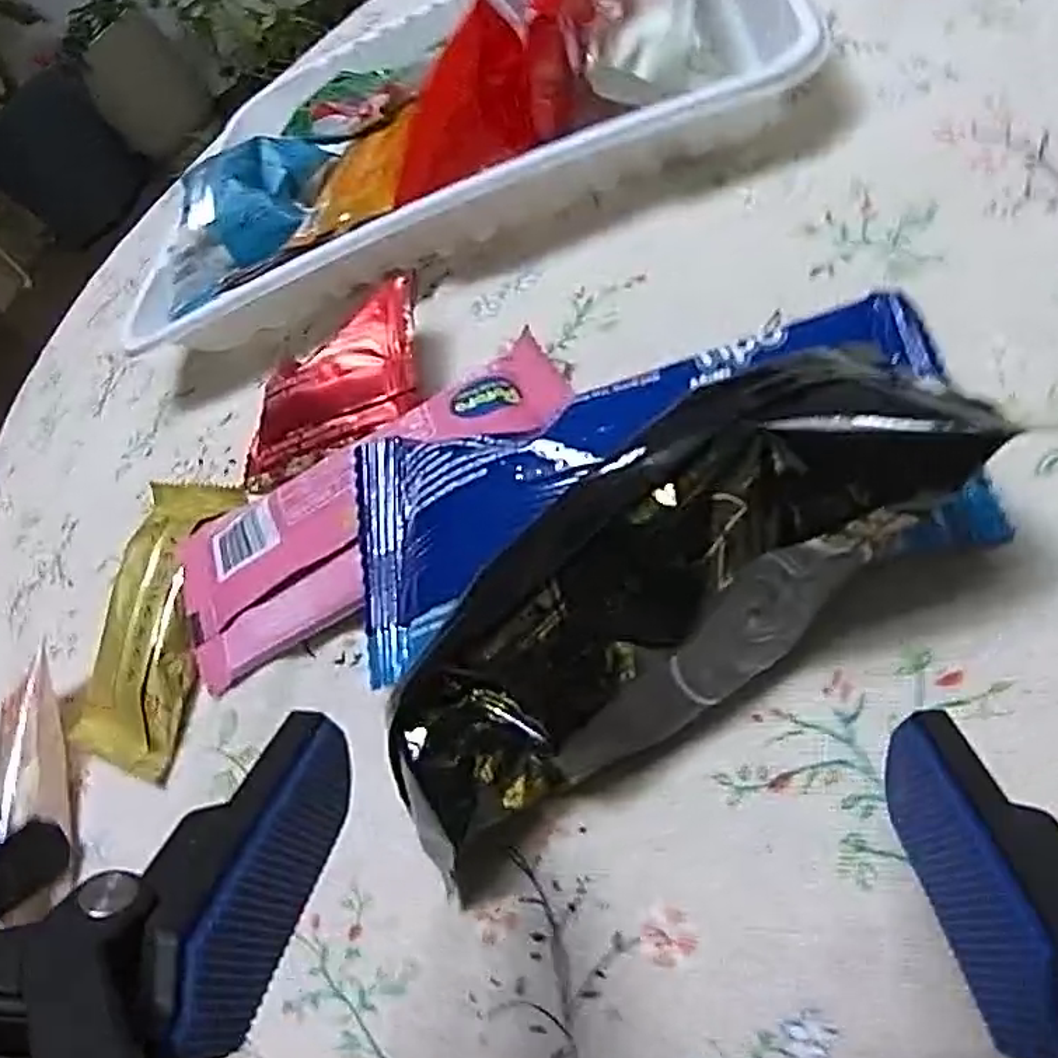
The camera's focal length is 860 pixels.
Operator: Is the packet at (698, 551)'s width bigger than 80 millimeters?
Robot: no
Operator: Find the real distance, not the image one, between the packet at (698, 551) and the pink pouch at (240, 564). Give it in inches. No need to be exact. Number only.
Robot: 5
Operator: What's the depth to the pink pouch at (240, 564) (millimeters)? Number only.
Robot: 205
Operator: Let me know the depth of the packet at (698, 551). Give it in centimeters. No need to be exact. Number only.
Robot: 13
